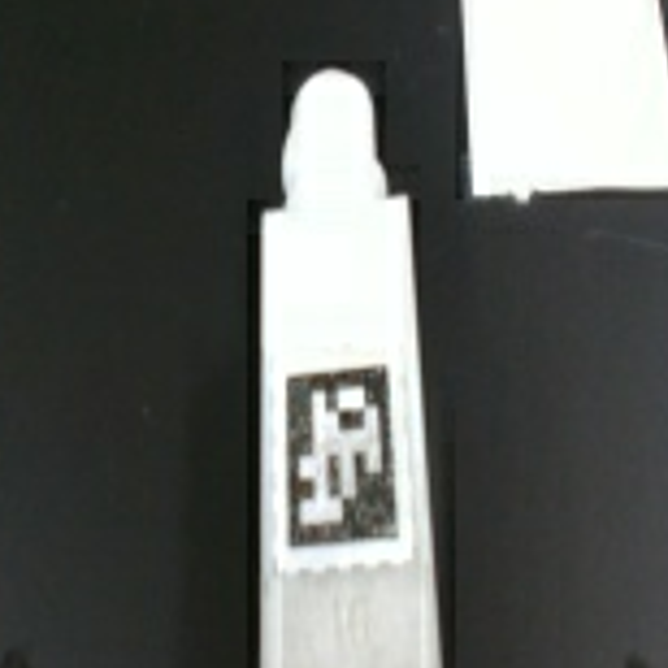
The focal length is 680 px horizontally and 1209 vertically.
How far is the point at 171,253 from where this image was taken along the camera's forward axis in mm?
175

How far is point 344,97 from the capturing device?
0.155 metres

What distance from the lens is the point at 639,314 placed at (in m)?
0.165

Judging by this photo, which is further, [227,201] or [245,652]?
[227,201]

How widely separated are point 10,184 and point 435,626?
136 mm

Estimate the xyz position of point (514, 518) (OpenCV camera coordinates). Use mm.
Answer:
(39, 23, 152)

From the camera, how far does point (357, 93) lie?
157mm

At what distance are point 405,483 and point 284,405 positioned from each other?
0.024 metres

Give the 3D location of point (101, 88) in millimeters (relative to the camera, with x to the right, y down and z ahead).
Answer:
(-66, -39, 193)

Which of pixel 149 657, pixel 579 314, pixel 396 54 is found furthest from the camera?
pixel 396 54

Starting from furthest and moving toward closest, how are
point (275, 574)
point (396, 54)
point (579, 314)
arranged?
point (396, 54), point (579, 314), point (275, 574)

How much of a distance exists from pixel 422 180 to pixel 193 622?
85 millimetres

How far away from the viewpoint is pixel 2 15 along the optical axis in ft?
0.667

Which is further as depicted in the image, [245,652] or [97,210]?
[97,210]

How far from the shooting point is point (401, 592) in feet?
0.378

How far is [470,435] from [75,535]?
0.091 m

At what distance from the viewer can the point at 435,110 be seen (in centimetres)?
18.5

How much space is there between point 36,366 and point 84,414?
0.051 ft

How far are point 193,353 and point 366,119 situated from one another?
0.052m

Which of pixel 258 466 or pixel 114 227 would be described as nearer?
pixel 258 466

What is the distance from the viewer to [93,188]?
0.182 metres

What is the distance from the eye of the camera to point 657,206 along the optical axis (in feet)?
0.568

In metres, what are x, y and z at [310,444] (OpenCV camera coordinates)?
(-0.004, 0.011, 0.124)
